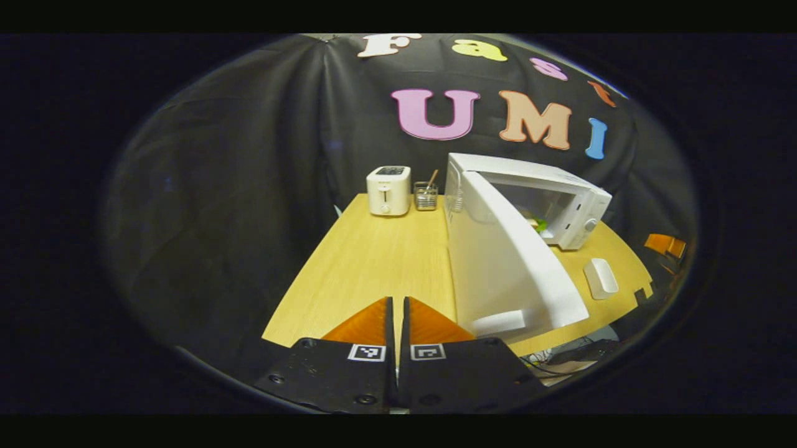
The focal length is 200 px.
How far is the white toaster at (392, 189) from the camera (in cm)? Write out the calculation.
Real span ≈ 12.5 cm
Opposite edges: (367, 191), (409, 189)
Span in pixels = √((409 - 367)² + (191 - 189)²) = 42 px
Distance from the camera = focal length · real span / span in pixels = 200 · 12.5 / 42 = 59.5 cm
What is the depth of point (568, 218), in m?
0.365
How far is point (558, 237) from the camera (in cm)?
40.8
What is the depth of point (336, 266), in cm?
42.6
